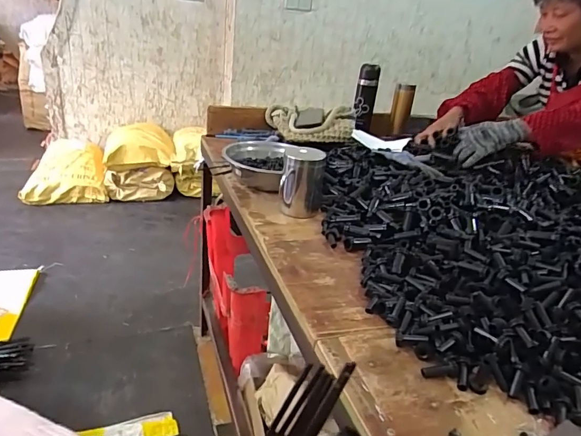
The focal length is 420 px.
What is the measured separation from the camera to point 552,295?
531mm

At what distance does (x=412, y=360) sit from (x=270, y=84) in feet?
8.017

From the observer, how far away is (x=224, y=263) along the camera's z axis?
1.327 m

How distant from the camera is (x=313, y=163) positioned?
747 millimetres

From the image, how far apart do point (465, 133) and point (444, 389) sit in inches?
30.25

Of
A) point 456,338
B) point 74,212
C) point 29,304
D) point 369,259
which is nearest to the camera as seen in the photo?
point 456,338

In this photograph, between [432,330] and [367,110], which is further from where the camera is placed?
[367,110]

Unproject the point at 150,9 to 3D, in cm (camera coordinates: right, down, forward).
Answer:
(-81.2, -120.6, 237.0)

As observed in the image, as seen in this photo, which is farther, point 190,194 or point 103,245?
point 190,194

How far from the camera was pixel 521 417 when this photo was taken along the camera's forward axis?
17.06 inches

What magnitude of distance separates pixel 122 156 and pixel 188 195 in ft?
1.403

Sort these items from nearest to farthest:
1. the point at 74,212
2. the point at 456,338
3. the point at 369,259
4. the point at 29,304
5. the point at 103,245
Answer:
the point at 456,338, the point at 369,259, the point at 29,304, the point at 103,245, the point at 74,212

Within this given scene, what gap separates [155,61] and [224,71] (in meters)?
0.431

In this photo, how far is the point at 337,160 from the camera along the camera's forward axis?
103.6 cm

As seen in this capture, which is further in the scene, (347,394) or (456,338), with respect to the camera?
(456,338)

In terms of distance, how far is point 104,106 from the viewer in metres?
2.557

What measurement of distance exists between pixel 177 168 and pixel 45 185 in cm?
69.9

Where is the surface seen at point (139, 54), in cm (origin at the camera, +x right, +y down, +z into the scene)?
(-92.6, -100.0, 249.9)

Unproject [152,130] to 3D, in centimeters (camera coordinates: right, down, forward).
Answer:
(-86.0, -54.1, 254.8)

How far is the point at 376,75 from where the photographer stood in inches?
49.46

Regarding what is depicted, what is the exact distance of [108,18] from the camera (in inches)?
92.16

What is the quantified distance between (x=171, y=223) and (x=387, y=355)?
1.877m

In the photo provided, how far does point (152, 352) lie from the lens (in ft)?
4.814
